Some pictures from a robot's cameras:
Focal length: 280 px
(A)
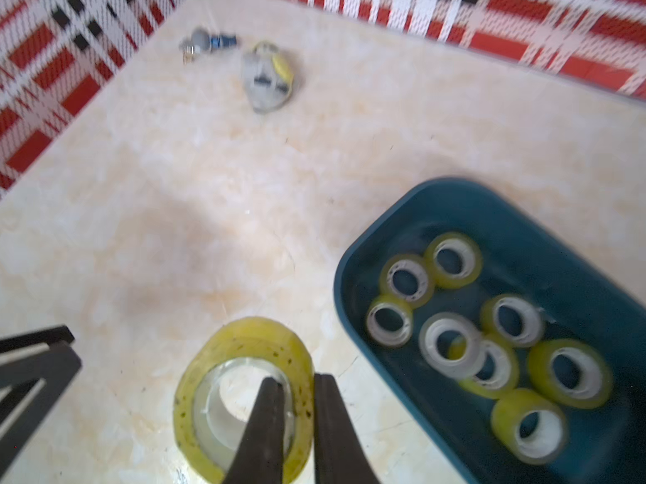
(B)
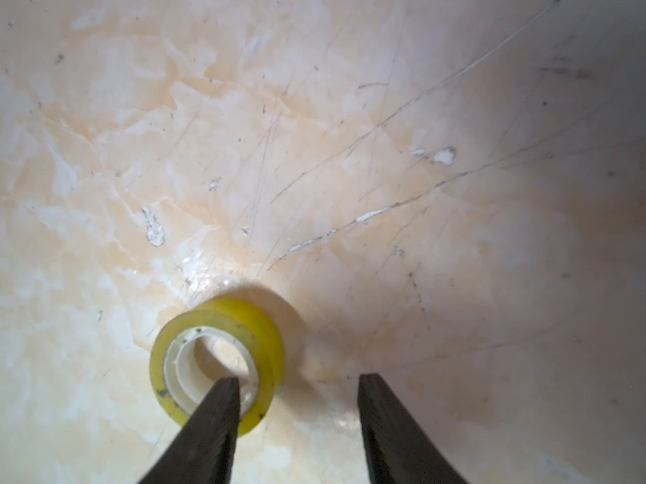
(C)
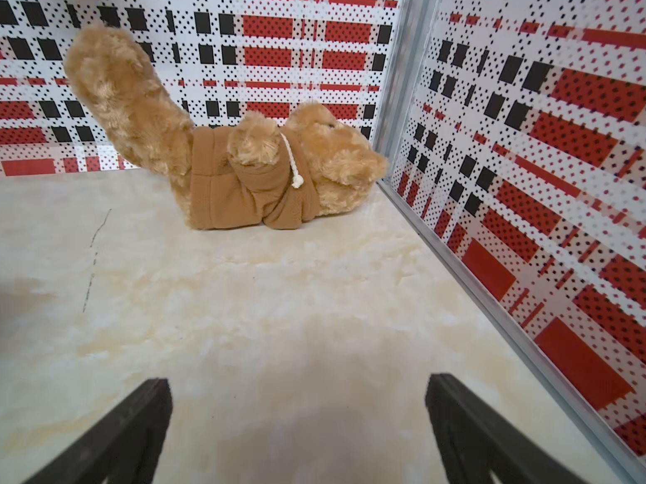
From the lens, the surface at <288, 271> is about 29.7 cm away.
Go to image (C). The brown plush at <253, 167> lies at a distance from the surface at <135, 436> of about 19.6 cm.
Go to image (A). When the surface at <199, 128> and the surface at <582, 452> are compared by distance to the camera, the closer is the surface at <582, 452>.
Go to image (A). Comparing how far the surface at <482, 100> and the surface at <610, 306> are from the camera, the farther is the surface at <482, 100>.
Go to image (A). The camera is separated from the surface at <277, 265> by 29.9 cm.
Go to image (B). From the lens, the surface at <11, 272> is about 11.9 cm away.
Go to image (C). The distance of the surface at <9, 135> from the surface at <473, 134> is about 63.3 cm.
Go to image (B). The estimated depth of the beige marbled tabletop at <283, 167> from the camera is 11.0 cm.
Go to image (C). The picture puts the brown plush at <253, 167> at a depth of 23.5 cm.
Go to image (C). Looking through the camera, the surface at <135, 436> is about 7.3 cm away.
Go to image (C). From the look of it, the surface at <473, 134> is 36.5 cm from the camera.
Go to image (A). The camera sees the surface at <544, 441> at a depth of 22.9 cm.
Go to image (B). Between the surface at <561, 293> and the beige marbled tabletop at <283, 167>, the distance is 10.7 cm.
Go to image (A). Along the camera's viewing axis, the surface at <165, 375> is 26.3 cm out.
